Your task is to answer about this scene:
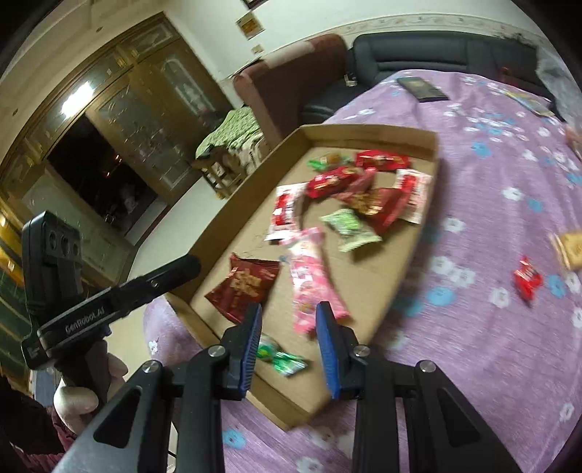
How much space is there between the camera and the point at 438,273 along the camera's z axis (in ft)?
0.492

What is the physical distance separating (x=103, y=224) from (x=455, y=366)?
342.2cm

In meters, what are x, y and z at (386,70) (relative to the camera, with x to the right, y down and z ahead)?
(0.632, -1.161, 0.979)

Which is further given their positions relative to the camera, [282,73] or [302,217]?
[282,73]

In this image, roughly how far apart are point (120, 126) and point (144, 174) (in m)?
0.758

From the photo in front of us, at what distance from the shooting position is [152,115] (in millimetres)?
2078

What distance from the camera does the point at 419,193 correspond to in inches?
7.37

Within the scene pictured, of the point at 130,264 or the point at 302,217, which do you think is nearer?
the point at 302,217

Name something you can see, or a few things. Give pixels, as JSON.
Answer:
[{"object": "small red candy", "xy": [527, 280]}, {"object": "cracker pack", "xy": [571, 247]}]

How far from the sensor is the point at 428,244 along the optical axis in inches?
6.58

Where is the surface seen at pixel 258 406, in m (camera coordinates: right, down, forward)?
(-0.018, 0.098, 0.116)

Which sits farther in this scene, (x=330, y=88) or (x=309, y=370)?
(x=330, y=88)

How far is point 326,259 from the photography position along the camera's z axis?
0.201m

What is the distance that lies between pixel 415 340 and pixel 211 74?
352.7cm

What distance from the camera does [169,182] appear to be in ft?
8.686

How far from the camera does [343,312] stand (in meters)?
0.160

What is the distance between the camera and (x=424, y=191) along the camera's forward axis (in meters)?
0.186

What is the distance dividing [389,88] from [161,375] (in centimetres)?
58.2
